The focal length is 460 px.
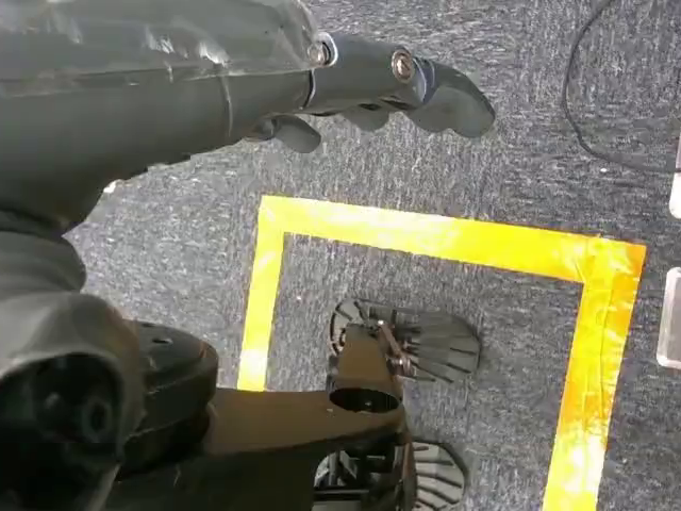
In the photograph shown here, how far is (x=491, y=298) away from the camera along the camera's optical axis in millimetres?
599

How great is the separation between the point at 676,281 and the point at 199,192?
2.506ft

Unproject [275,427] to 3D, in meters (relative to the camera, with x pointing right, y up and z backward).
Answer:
(-0.034, -0.090, -0.243)

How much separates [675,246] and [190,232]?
77.3 centimetres

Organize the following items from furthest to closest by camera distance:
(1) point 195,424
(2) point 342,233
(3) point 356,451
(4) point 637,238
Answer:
(2) point 342,233 → (4) point 637,238 → (3) point 356,451 → (1) point 195,424

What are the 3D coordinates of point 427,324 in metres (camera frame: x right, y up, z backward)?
(0.120, -0.095, -0.631)

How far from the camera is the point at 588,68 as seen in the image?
0.545m

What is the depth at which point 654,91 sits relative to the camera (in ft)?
1.675

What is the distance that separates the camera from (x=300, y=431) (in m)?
0.244

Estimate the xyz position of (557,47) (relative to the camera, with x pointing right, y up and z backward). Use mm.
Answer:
(273, 262, -564)

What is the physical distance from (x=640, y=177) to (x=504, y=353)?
0.268m

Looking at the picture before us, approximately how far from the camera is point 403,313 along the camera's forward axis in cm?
65.4

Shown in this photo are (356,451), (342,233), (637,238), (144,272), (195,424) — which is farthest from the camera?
(144,272)

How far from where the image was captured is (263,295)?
2.648 feet

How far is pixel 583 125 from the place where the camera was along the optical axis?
21.53 inches

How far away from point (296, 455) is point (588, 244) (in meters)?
0.463

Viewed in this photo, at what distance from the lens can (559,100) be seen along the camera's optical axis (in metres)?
0.561

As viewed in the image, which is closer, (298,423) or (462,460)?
(298,423)

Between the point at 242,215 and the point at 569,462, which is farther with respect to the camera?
the point at 242,215

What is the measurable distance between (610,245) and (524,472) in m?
0.305

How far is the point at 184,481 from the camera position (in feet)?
0.641

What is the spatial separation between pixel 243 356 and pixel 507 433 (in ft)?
1.520
